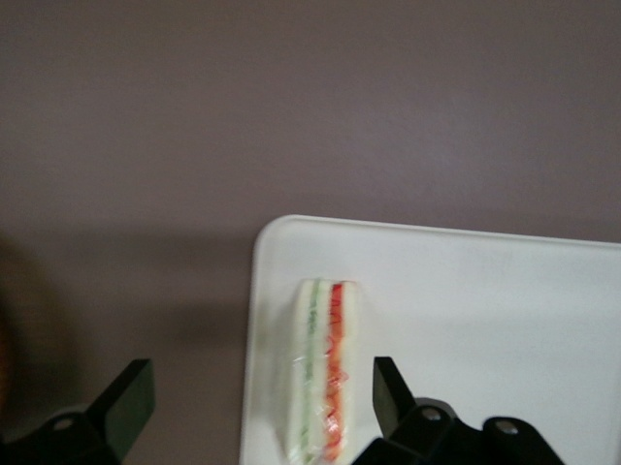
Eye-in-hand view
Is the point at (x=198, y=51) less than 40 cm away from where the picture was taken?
Yep.

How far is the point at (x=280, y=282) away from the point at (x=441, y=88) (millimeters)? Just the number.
220

